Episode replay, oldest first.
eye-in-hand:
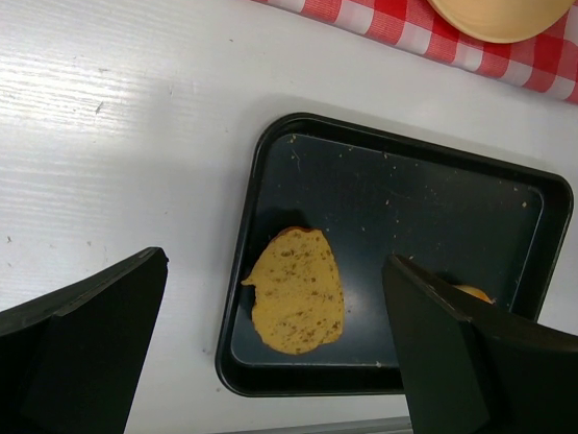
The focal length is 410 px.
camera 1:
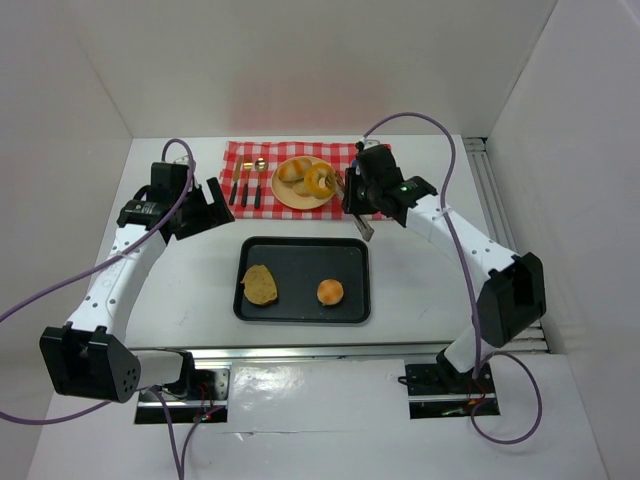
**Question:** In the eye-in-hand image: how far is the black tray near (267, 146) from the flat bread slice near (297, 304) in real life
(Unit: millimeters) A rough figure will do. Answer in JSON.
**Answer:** {"value_mm": 131}

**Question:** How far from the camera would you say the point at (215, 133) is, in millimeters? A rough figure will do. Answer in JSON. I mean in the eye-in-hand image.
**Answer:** {"value_mm": 312}

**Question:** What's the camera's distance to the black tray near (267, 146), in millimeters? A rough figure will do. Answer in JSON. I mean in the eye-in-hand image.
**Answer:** {"value_mm": 313}

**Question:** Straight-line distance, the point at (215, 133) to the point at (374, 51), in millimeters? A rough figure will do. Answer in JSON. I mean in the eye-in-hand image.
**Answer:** {"value_mm": 148}

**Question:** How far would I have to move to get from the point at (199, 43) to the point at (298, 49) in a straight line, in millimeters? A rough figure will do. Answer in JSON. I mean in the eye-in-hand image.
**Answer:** {"value_mm": 76}

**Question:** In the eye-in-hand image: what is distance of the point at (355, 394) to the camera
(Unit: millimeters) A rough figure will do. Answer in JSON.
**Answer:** {"value_mm": 391}

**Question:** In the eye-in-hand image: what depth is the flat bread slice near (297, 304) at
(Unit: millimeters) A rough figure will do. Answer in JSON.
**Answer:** {"value_mm": 341}

